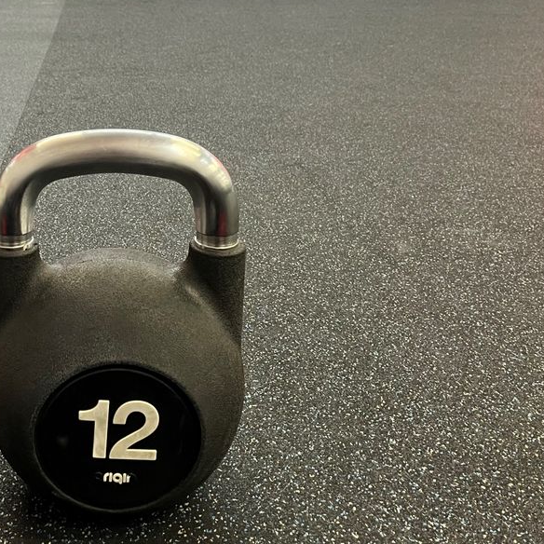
spatial distance the chrome kettlebell handle at pixel column 113, row 161 to the kettlebell at pixel column 113, row 334 - 4.9 in
the point at column 442, row 437 distance from the point at column 150, row 287 - 13.6 in
distance the point at column 413, row 442 to the point at column 335, row 368 - 5.9 in
the kettlebell at pixel column 113, row 334 z distance from camera - 36.7 in
viewer distance to the chrome kettlebell handle at pixel column 113, row 161 - 36.1 in
the point at column 335, row 368-the point at column 150, row 287 closer to camera - The point at column 150, row 287
depth to the point at column 442, row 437 - 45.1 in
